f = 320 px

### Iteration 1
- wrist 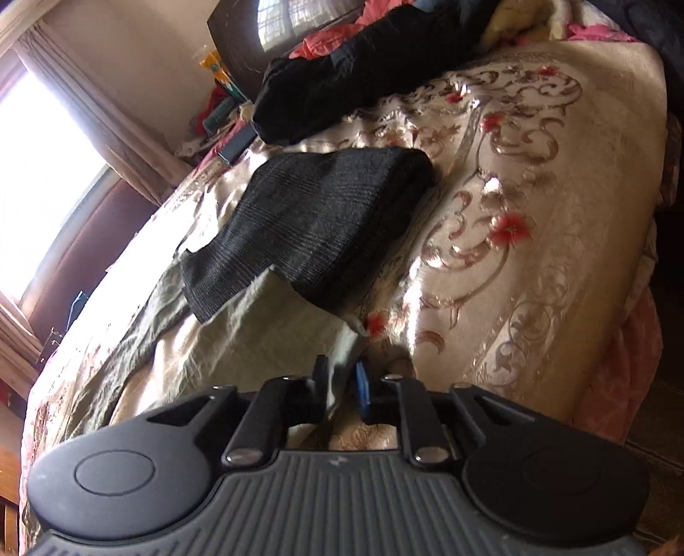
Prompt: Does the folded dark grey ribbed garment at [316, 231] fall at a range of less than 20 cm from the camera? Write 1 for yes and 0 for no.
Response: 0

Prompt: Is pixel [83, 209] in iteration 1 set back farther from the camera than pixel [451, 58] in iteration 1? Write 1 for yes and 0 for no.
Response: 1


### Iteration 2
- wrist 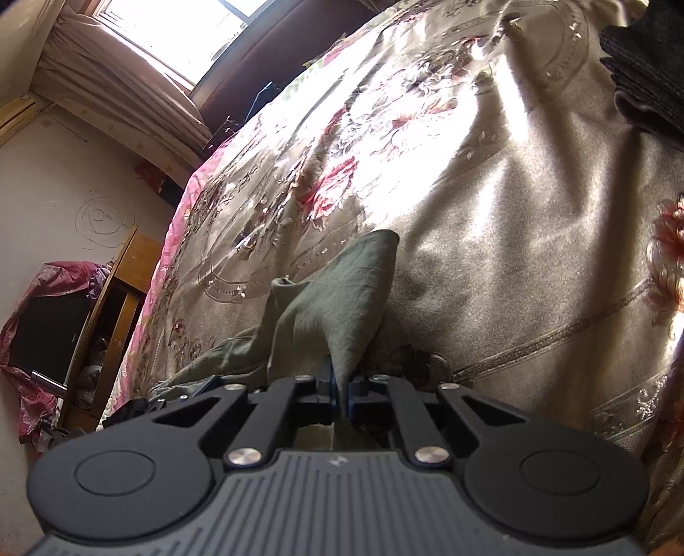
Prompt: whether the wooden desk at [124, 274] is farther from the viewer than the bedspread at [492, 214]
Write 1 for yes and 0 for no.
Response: 1


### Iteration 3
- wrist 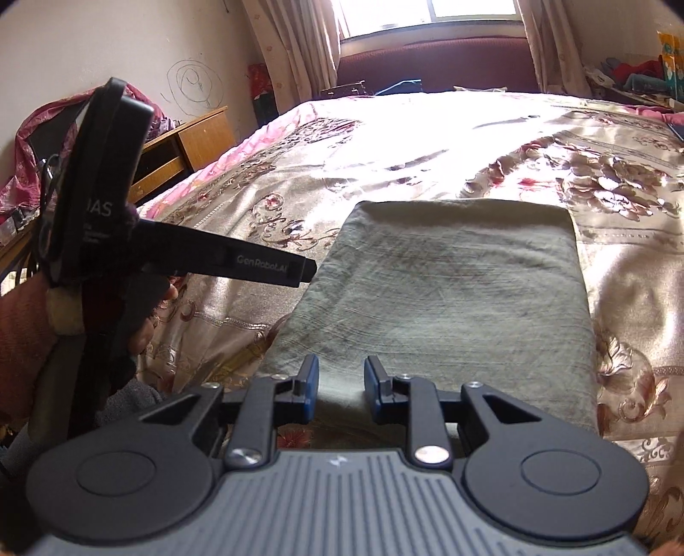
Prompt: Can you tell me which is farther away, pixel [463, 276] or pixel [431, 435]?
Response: Pixel [463, 276]


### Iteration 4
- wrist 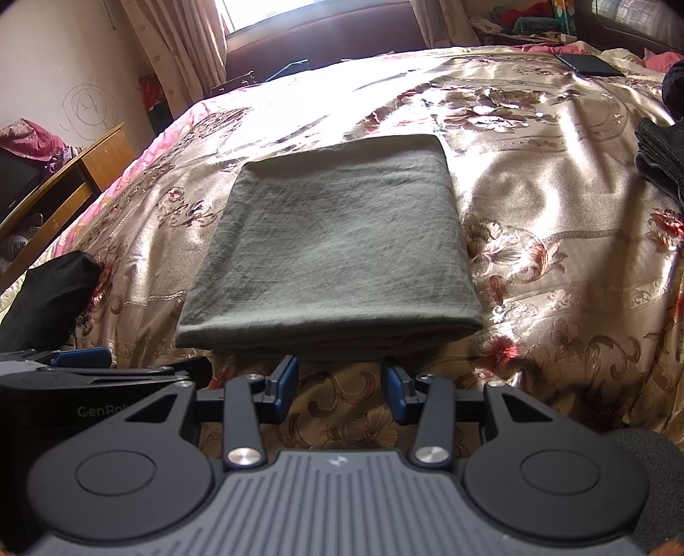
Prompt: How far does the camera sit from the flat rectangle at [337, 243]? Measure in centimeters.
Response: 21.7 cm

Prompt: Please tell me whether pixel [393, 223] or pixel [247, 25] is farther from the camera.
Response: Pixel [247, 25]

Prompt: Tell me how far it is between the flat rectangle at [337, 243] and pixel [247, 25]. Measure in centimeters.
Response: 252.5 cm

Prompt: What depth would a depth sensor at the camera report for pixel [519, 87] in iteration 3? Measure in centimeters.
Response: 148.0 cm

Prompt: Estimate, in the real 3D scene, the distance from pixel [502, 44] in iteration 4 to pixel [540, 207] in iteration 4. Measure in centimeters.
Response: 184.9 cm

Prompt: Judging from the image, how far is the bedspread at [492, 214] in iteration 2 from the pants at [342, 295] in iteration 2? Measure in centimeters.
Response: 11.1 cm

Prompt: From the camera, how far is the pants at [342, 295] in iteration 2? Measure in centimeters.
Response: 15.9 cm

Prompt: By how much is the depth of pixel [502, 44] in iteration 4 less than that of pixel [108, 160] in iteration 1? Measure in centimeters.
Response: 35.1 cm

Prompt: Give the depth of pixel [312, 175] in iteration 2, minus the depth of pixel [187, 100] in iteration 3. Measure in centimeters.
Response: -128.2 cm

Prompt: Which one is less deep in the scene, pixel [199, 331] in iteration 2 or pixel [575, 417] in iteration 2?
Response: Pixel [575, 417] in iteration 2

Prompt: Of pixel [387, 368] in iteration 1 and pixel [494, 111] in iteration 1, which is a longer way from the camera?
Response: Pixel [494, 111] in iteration 1

